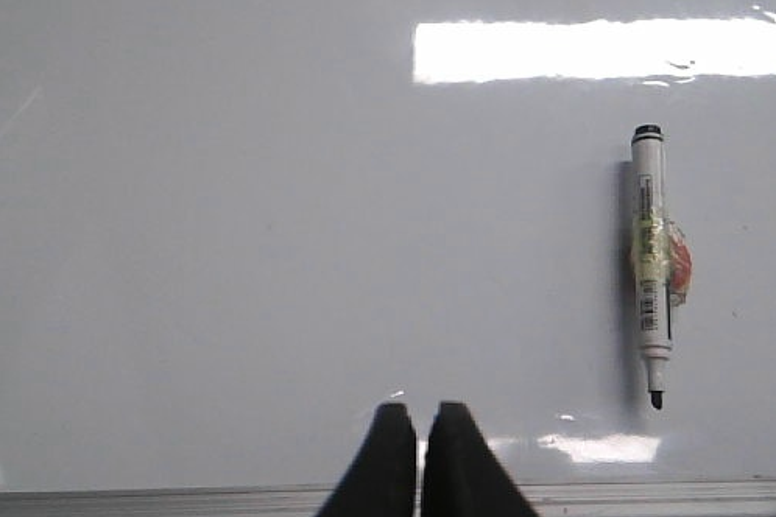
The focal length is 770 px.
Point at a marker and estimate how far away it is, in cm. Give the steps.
Pixel: (650, 239)
Edge pixels: (649, 125), (654, 405)
Size in the image = sqrt((654 - 649)^2 + (405 - 125)^2) = 280 px
Actual size: about 13.5 cm
Depth = focal length * actual size / size in the image = 770 * 13.5 / 280 = 37.1 cm
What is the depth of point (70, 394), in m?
0.34
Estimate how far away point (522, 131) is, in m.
0.40
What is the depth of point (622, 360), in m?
0.36
